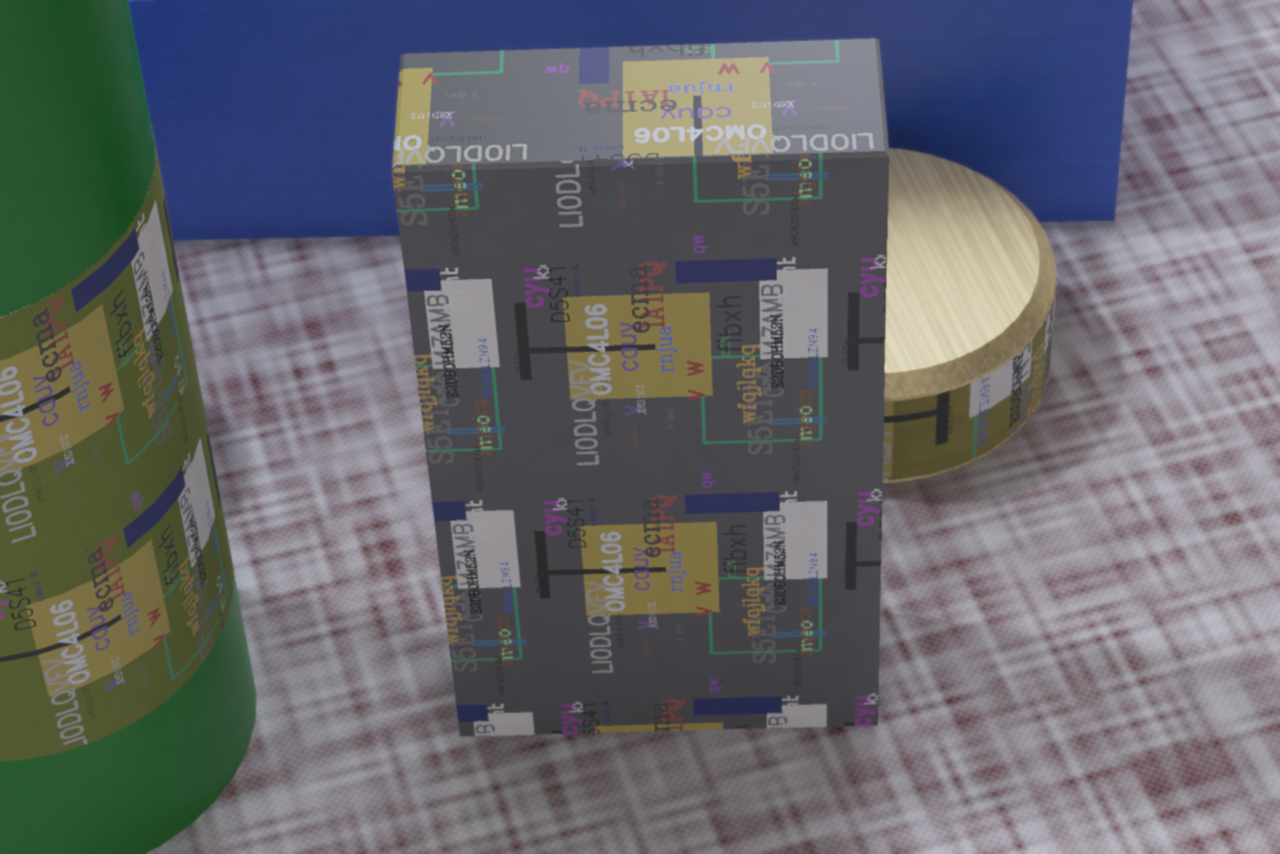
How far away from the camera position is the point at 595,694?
2.289ft

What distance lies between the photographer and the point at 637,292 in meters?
0.62

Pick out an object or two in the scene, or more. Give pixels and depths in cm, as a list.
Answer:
- box (652, 378): 63.2 cm

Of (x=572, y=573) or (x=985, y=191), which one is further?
(x=985, y=191)

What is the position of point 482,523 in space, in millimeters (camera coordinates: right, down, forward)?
(-31, 19, 660)

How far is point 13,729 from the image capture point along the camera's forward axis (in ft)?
2.13

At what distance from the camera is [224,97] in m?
0.79

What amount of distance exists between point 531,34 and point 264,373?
0.337 ft

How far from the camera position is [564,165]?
0.59m

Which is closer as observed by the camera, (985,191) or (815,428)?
(815,428)

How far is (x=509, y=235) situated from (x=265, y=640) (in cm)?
16.0

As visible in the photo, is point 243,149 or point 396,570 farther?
point 243,149

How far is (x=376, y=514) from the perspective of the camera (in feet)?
2.48

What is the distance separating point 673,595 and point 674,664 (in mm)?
21

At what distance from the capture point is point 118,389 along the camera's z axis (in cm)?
60.9

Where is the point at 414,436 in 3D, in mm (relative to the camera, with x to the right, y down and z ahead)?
(-53, 2, 773)

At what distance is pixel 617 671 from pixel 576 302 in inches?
4.16

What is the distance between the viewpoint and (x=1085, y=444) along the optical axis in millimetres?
763
